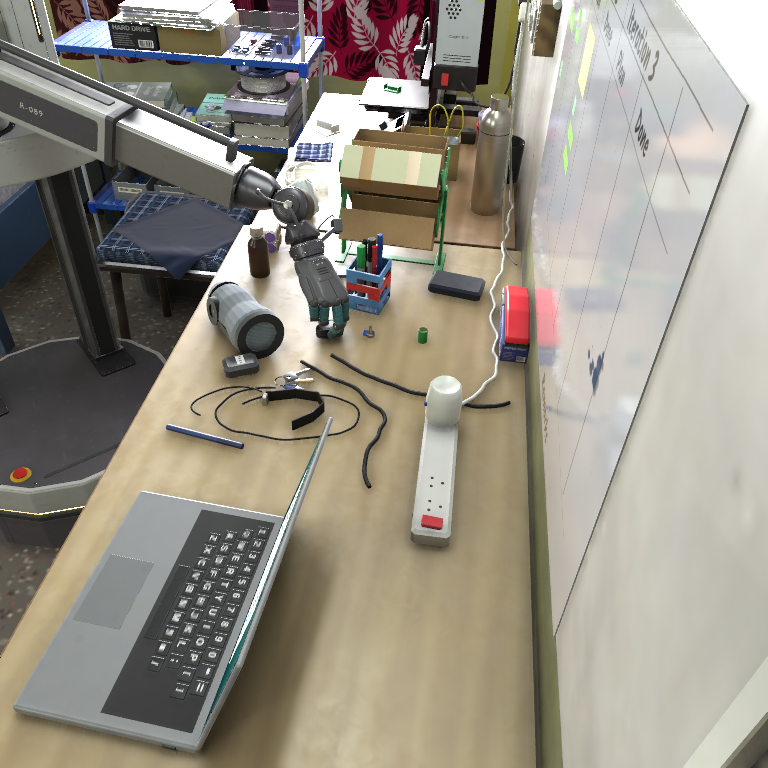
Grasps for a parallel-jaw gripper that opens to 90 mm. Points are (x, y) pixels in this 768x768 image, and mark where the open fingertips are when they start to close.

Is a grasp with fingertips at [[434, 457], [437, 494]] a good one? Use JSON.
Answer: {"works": false, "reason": "too_narrow"}

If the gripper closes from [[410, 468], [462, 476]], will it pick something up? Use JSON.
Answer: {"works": true}

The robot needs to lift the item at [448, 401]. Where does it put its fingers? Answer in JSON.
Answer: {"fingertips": [[411, 472], [460, 478]]}

